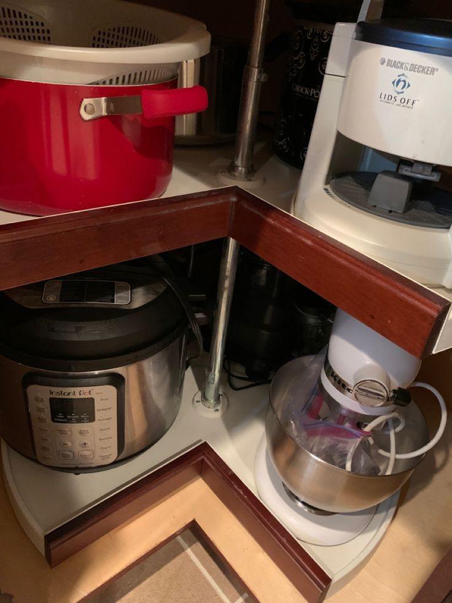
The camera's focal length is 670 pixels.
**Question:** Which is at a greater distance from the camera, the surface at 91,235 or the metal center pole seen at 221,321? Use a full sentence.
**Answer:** Comparing how far the surface at 91,235 and the metal center pole seen at 221,321 are from the camera, the farther is the metal center pole seen at 221,321.

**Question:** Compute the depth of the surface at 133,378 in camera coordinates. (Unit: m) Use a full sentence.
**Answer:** The range from the camera to the surface at 133,378 is 0.91 m.

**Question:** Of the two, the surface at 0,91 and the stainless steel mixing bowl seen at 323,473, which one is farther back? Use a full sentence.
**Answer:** Comparing how far the surface at 0,91 and the stainless steel mixing bowl seen at 323,473 are from the camera, the farther is the stainless steel mixing bowl seen at 323,473.

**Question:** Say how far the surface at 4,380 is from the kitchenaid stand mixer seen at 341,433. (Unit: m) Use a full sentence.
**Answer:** Taking depth into account, the surface at 4,380 and the kitchenaid stand mixer seen at 341,433 are 0.48 m apart.

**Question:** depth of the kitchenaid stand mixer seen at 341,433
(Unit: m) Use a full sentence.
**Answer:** From where the picture was taken, the kitchenaid stand mixer seen at 341,433 is about 0.96 m away.

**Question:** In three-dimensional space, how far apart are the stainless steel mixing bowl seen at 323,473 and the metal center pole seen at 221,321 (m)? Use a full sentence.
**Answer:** The stainless steel mixing bowl seen at 323,473 and the metal center pole seen at 221,321 sit about 0.27 m from each other.

